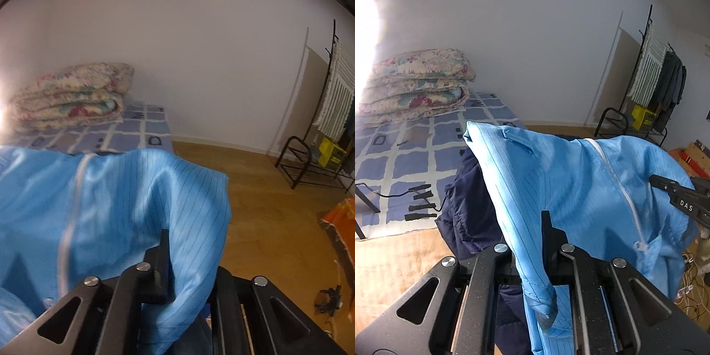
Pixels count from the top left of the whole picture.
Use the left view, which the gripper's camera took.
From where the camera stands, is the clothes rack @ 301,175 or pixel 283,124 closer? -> clothes rack @ 301,175
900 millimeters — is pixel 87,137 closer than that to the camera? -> Yes
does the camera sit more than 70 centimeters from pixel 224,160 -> Yes
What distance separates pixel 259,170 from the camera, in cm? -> 145.8
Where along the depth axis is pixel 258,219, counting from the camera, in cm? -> 95.7
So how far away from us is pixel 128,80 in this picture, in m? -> 0.827
